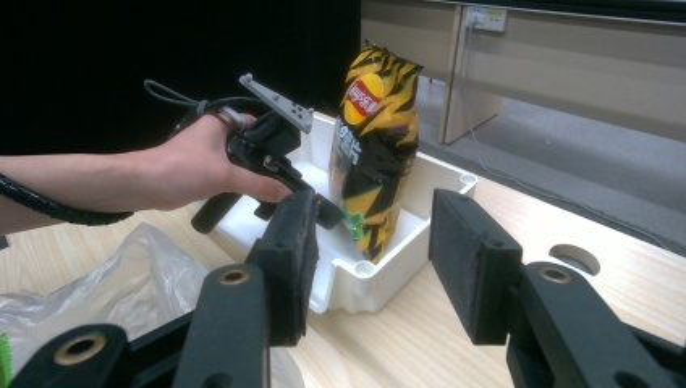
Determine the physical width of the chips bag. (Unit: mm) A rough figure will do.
86

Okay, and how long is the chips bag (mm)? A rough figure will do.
192

